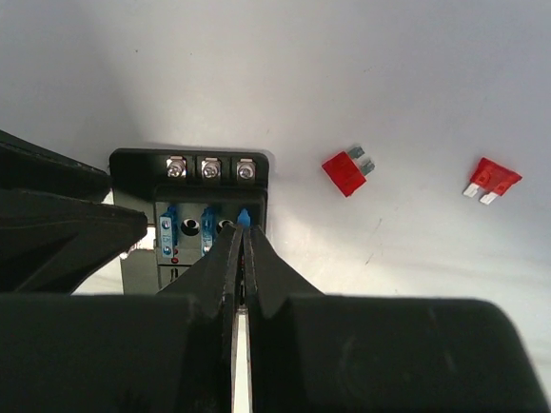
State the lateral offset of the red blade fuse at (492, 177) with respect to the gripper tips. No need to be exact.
11 centimetres to the right

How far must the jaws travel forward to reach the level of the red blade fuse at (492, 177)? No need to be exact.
3 centimetres

